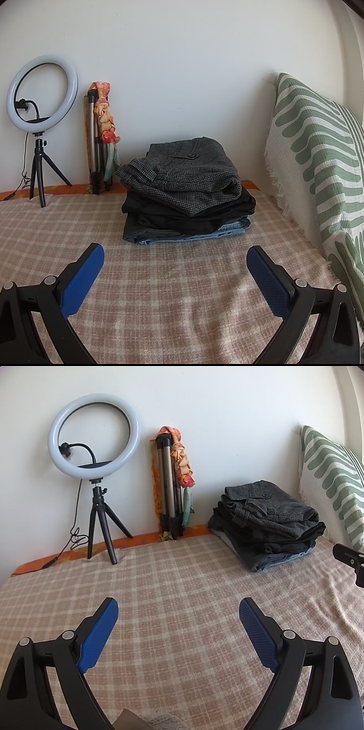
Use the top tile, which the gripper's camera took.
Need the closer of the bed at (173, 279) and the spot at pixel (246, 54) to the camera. I'd say the bed at (173, 279).
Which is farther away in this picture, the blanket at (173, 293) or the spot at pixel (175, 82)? The spot at pixel (175, 82) lies farther out.
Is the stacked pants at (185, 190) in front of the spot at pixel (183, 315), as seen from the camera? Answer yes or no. No
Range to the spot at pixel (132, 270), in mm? It's 251mm away.
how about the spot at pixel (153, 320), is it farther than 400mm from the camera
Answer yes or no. No
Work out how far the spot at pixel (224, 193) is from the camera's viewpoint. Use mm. Its depth is about 274mm.
